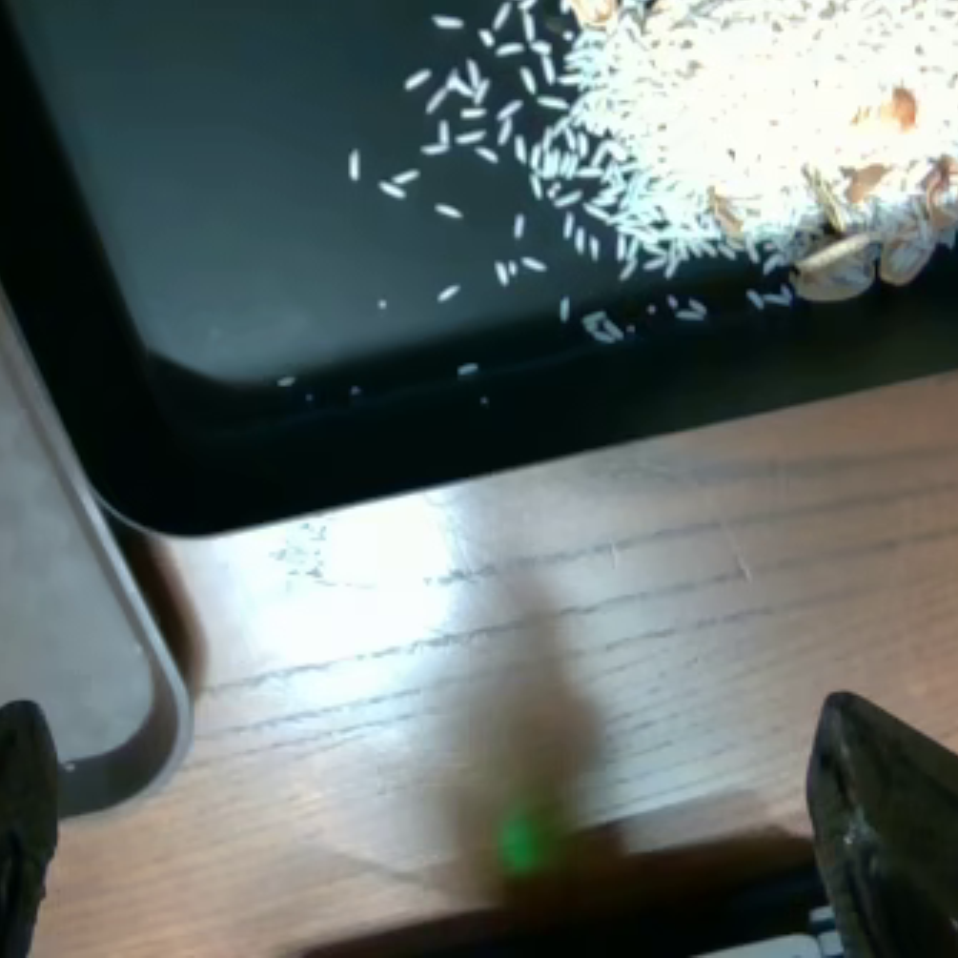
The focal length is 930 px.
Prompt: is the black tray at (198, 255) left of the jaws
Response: yes

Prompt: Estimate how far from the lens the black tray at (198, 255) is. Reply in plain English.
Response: Along the camera's viewing axis, the black tray at (198, 255) is 24.1 cm out.

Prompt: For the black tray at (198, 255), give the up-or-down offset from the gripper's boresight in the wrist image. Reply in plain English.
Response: To bring the jaws onto the black tray at (198, 255) vertically in the wrist view, the gripper should travel 1.4 cm up.

